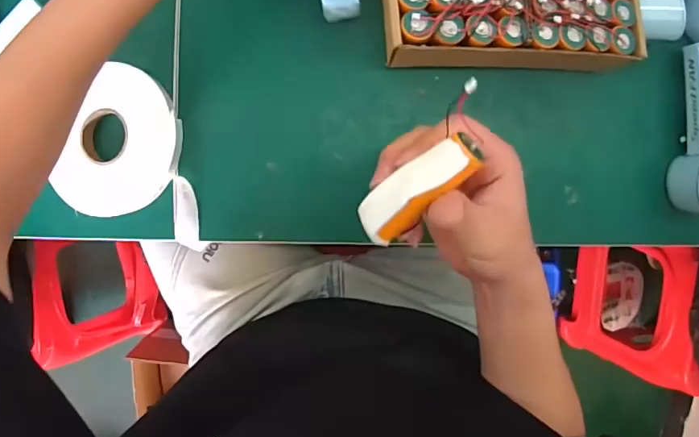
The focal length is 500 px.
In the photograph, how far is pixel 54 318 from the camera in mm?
762

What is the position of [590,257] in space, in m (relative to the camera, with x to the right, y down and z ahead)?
(0.539, 0.081, 1.010)

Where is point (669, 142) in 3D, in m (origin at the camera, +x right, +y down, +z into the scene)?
(0.298, -0.072, 0.386)

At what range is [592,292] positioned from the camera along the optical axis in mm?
987

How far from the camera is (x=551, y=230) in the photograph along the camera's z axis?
0.41 metres

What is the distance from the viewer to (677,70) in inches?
14.63

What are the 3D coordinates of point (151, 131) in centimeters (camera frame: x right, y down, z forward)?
(-15.7, -7.0, 37.0)

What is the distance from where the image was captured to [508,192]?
282 mm

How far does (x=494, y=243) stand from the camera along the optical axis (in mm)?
271

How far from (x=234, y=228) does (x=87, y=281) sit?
101.5cm

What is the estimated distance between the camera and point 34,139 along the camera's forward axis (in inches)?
9.50

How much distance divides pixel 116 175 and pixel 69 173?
44 millimetres

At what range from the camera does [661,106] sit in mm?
377

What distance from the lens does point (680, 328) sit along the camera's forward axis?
0.71 metres
